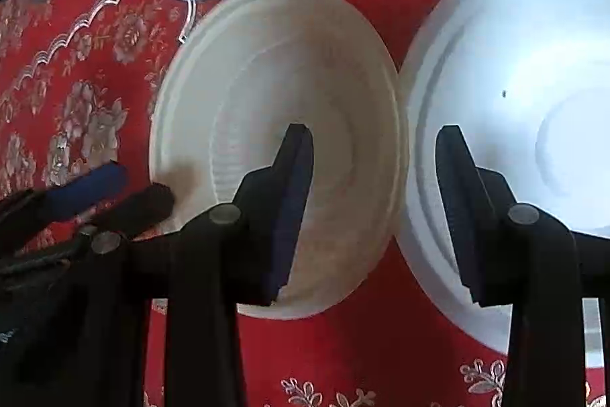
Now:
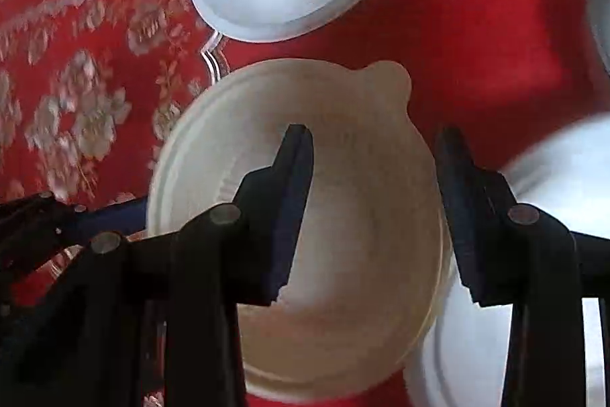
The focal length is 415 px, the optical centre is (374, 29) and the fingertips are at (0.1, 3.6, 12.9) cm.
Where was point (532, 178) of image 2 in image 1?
[460, 14]
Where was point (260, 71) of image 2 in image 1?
[222, 10]
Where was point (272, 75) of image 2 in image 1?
[234, 11]
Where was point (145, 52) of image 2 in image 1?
[132, 59]
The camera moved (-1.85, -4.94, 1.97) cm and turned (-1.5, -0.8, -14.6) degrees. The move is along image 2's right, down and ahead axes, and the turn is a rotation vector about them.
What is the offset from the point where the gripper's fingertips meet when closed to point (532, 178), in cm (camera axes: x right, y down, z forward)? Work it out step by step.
In image 1: (460, 14)
Lens distortion: too large to triangulate
Estimated depth ≈ 12.0 cm
Right of the camera ≈ 5.1 cm
Down from the camera ≈ 4.8 cm
Offset = (right, down, depth) − fingertips = (5.1, 4.8, 12.0) − (0.1, 3.6, 12.9) = (5.0, 1.2, -0.9) cm
Between the fingers? maybe
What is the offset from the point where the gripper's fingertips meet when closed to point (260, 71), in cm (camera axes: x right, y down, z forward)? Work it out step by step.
In image 1: (222, 10)
Lens distortion: small
Corrected for the turn = (222, 10) rotated by (1.5, 0.8, 14.6) degrees = (239, -38)
Shift in y = -38 − 71 = -109 px
Pixels from centre = -38 − 29 = -67 px
Depth = (focal length × move down − pixels from centre × move ahead) ÷ shift = (415 × (-4.94) − (-67) × 1.97) ÷ (-109) = (-2050.1 − (-131.99)) ÷ (-109) = -1918.11 ÷ (-109) = 17.6 cm
Right of the camera ≈ -5.0 cm
Down from the camera ≈ 1.8 cm
Offset = (right, down, depth) − fingertips = (-5.0, 1.8, 17.6) − (0.1, 3.6, 12.9) = (-5.1, -1.8, 4.7) cm
Between the fingers? no
